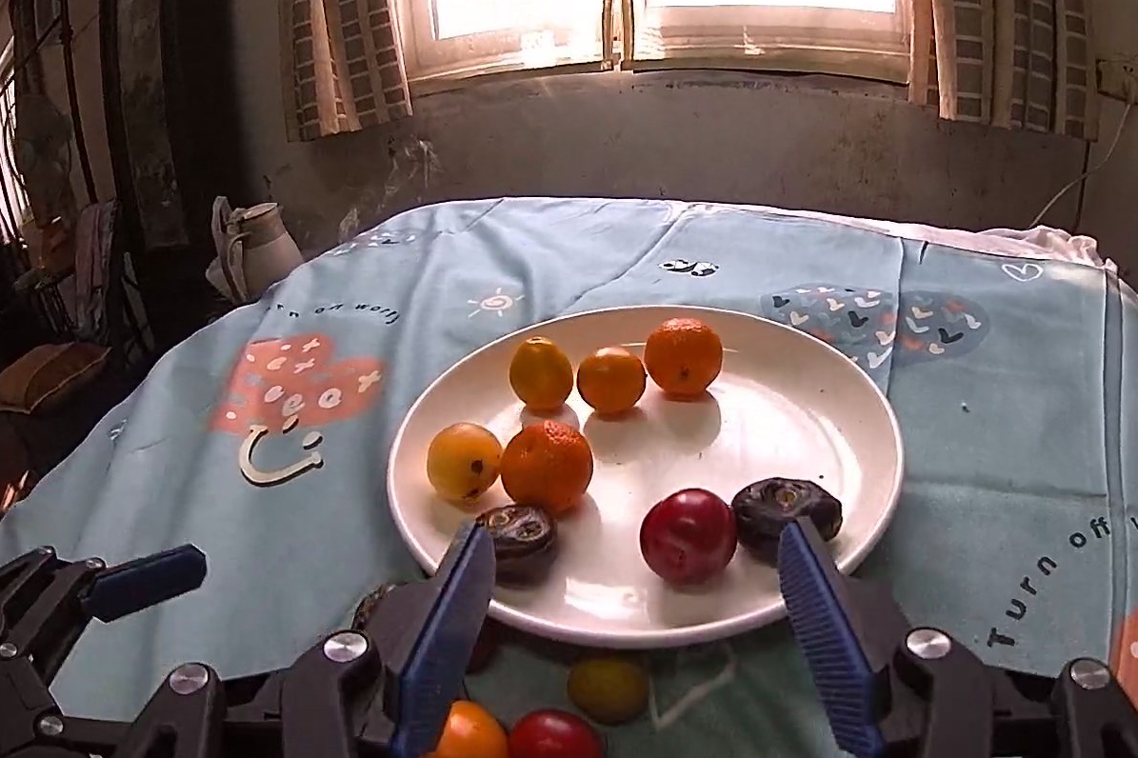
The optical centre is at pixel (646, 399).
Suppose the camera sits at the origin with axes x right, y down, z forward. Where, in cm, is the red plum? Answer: (1.7, 5.8, 21.8)
